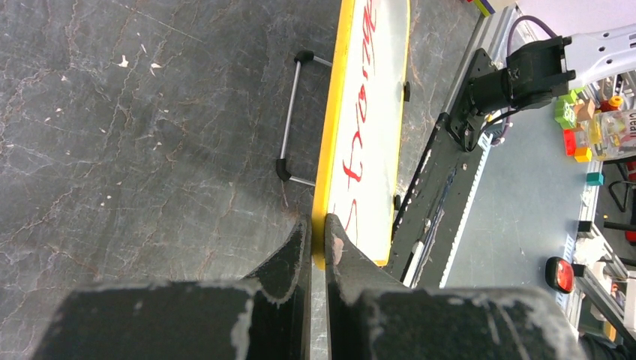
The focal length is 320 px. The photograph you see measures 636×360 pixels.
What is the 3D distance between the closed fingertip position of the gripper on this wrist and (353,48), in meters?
0.090

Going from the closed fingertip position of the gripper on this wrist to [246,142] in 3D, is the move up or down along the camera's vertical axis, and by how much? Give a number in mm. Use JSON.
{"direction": "up", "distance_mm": 58}

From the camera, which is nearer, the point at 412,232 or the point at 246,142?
the point at 246,142

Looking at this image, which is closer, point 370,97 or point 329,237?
point 329,237

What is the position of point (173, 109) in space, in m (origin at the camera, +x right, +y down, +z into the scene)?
(-0.139, -0.067, 0.300)

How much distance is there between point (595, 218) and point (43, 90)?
1.123 meters

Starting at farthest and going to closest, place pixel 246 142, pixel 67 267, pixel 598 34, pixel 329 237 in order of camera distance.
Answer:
1. pixel 598 34
2. pixel 246 142
3. pixel 67 267
4. pixel 329 237

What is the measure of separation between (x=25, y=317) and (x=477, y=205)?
0.573m

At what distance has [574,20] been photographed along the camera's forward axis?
0.674 meters

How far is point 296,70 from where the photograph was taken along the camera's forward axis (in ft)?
1.234

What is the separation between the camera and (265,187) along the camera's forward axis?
344 mm

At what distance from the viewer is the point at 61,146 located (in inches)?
9.97

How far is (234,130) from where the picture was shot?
0.330 m

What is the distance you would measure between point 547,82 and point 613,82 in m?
0.630

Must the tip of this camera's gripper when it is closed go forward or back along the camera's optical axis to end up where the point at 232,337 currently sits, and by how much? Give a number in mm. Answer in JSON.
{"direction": "back", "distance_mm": 116}

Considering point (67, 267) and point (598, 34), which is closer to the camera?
point (67, 267)

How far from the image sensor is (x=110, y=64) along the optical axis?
27.6 cm

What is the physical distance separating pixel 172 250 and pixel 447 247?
0.384m

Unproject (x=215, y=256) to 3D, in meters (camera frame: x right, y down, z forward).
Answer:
(-0.103, 0.072, 0.309)

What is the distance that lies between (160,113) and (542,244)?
72.5cm

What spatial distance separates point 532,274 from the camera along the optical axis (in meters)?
0.621

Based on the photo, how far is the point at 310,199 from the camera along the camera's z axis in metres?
0.372

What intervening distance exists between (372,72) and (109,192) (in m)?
0.232

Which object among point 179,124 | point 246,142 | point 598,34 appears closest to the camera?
point 179,124

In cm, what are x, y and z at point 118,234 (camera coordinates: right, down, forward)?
(-17.1, 4.4, 26.8)

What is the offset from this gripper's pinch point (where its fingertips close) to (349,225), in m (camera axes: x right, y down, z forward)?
(0.017, 0.007, 0.036)

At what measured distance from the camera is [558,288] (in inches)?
24.99
